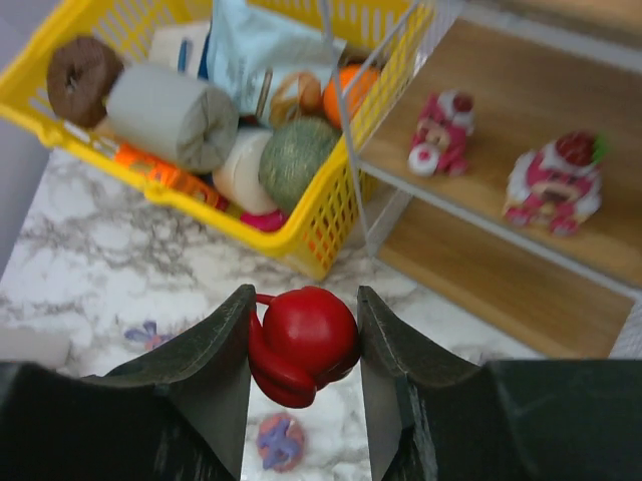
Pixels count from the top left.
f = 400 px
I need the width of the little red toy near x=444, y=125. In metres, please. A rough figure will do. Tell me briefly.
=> Probably around 0.03m.
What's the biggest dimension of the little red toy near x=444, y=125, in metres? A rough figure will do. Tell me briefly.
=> Probably 0.06m.
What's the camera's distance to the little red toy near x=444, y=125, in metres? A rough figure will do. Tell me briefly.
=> The little red toy near x=444, y=125 sits about 0.26m away.
